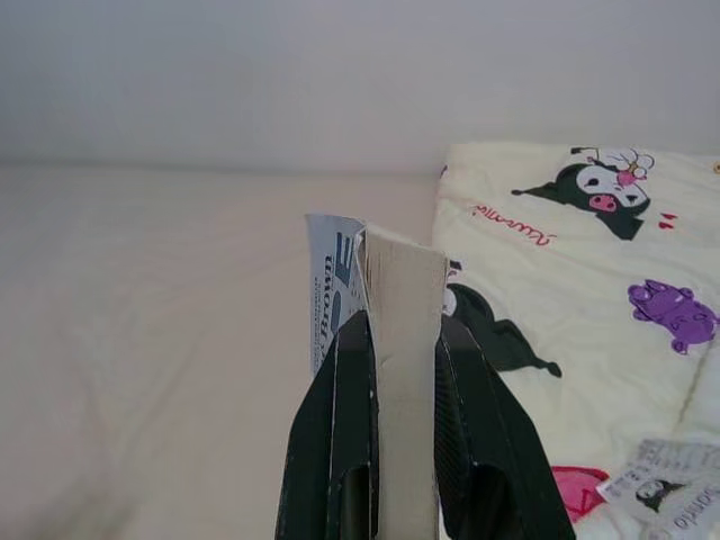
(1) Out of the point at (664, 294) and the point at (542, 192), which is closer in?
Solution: the point at (664, 294)
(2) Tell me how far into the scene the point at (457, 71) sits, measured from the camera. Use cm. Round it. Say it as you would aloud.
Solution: eighty-seven centimetres
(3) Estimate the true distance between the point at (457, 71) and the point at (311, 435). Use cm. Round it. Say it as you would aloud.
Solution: ninety-two centimetres
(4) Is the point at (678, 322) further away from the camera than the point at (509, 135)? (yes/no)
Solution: no
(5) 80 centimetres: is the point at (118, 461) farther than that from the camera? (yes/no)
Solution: no
